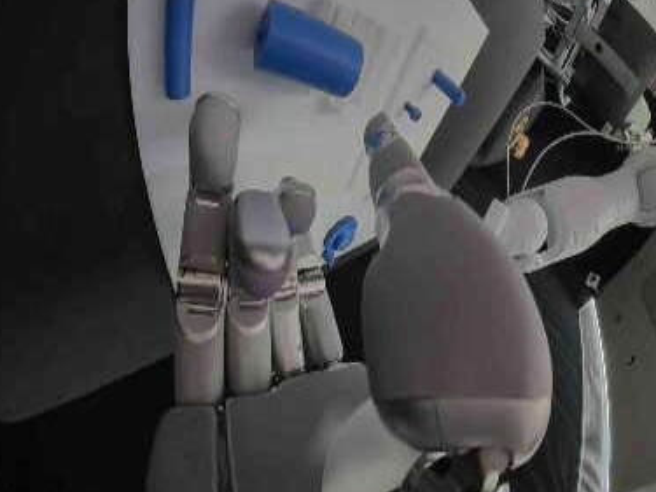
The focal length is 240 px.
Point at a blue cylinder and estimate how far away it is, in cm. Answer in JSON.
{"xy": [298, 46], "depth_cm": 10.1}
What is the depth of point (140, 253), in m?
0.153
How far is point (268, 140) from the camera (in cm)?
17.0
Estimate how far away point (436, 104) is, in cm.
29.5
